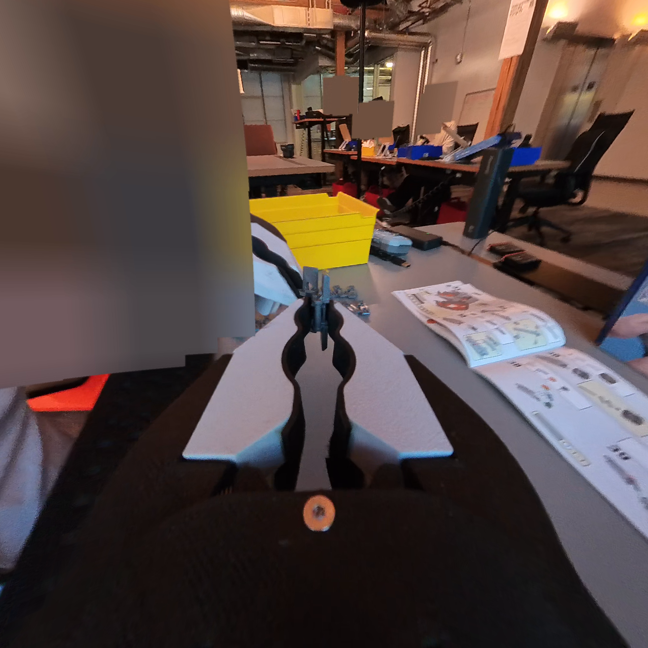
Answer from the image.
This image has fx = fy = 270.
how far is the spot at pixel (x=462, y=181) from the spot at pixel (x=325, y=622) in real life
Approx. 261.5 cm.
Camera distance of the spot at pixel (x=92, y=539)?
Approx. 5.0 cm.
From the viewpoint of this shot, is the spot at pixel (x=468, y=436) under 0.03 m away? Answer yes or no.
No.
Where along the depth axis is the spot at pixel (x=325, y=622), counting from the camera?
Approx. 3.9 cm.
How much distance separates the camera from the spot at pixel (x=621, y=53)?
Approx. 479.1 cm.
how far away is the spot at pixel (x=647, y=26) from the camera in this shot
Approx. 461.7 cm.
